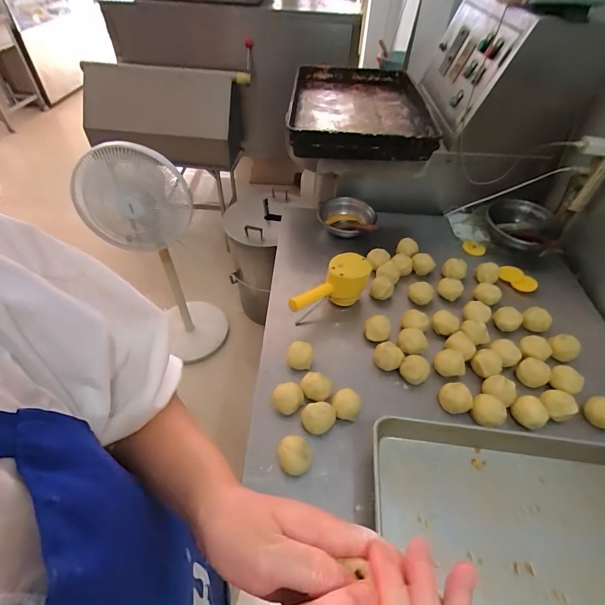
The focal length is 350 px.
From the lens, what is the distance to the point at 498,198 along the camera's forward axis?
1016 mm

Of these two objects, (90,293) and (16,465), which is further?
(90,293)

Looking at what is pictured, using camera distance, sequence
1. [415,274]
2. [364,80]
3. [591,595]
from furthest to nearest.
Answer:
[364,80] > [415,274] > [591,595]

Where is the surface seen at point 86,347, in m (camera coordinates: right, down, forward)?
(-0.161, 0.033, 0.261)

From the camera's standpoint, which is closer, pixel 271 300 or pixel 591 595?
pixel 591 595

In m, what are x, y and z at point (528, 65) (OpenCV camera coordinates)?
(0.561, -0.587, 0.872)

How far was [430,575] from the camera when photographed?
194mm

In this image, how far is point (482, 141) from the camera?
1.12 m

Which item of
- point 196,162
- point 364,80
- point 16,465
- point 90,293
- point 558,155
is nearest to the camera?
point 16,465

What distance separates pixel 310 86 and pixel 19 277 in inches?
54.23

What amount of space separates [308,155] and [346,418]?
68.1cm

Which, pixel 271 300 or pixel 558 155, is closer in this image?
pixel 271 300

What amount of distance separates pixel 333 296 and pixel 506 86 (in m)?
0.73

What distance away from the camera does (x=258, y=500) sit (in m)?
0.23

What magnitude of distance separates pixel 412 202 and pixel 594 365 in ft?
2.16

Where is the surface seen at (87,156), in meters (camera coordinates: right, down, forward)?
(-0.634, -0.430, 1.034)

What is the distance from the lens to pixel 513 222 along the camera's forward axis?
3.440 feet

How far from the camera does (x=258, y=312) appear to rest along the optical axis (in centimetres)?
179.8

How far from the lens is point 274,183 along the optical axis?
2.69 m

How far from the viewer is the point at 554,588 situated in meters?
0.47

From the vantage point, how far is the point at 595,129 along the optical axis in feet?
2.94

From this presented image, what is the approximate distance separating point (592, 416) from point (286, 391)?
0.56 meters

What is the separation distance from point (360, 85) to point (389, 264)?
83.6 cm
